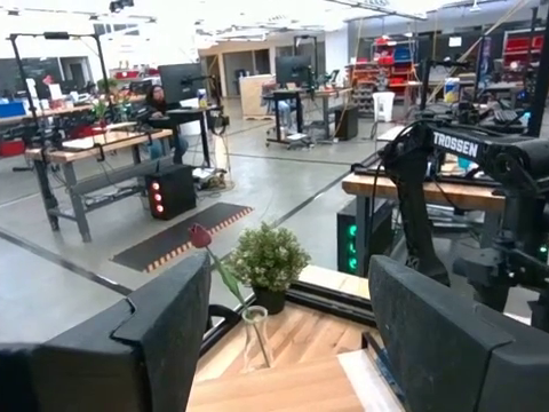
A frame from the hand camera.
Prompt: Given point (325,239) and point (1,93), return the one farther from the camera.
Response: point (1,93)

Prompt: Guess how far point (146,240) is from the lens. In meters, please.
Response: 3.36

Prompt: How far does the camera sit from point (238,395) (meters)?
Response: 0.51

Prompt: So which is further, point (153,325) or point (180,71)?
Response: point (180,71)

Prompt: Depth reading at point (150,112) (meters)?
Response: 4.25

